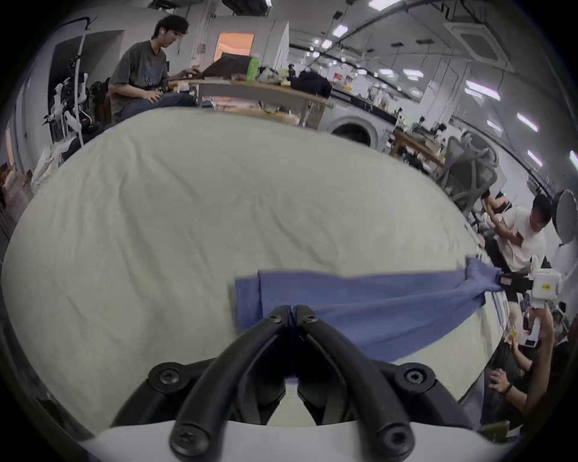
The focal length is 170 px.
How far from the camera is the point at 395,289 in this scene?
20.5cm

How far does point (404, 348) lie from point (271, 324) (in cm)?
18.0

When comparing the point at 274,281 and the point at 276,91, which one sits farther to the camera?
the point at 276,91

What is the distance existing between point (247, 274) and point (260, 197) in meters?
0.143

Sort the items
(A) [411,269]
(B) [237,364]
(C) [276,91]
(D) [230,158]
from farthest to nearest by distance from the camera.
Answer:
(C) [276,91] → (D) [230,158] → (A) [411,269] → (B) [237,364]

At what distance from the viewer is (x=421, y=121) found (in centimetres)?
331.8

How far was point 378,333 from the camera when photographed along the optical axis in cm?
15.2

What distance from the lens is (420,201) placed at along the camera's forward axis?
529 mm

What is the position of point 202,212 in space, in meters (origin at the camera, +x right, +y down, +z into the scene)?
(-0.126, -0.027, 0.227)

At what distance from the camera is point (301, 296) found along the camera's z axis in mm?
164

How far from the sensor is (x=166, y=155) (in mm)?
303

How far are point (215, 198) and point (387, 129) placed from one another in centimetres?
138.7

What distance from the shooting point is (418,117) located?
3.807 metres

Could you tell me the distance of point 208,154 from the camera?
34.0 cm

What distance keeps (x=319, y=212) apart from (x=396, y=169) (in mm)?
707

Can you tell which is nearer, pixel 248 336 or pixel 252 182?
pixel 248 336

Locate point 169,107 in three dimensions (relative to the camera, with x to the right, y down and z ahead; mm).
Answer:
(-681, -706, 643)

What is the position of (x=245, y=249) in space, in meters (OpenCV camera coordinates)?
(-0.054, 0.023, 0.208)

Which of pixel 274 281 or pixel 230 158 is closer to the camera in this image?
pixel 274 281

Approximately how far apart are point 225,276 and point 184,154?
12.46 inches

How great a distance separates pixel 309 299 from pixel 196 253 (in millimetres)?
140

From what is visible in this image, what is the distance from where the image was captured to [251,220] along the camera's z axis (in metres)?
0.242

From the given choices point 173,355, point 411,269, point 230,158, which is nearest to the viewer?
point 173,355
